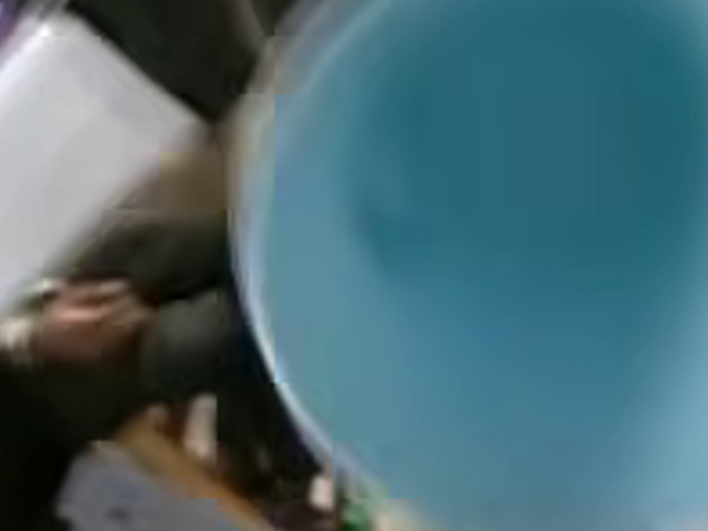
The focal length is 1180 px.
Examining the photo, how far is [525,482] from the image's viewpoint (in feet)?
0.450

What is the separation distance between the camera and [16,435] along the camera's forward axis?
0.475 m

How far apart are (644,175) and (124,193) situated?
25.2 cm

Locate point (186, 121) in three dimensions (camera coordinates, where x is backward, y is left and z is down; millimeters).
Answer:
(-351, 48, -42)

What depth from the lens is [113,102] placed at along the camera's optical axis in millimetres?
352

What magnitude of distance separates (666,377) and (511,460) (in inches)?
0.88

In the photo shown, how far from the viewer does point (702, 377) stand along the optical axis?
14.0 cm

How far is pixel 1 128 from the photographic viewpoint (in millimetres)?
362

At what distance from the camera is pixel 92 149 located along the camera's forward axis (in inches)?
14.26

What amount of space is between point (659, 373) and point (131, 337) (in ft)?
5.272

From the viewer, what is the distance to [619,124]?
0.451 feet

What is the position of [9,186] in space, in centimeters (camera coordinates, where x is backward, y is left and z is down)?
(-37.2, 10.3, -2.4)

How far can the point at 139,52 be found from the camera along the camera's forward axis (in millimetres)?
341

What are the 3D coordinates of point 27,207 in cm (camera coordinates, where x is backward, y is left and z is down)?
(-37.7, 9.9, -1.8)

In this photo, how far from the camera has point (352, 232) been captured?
0.136 metres
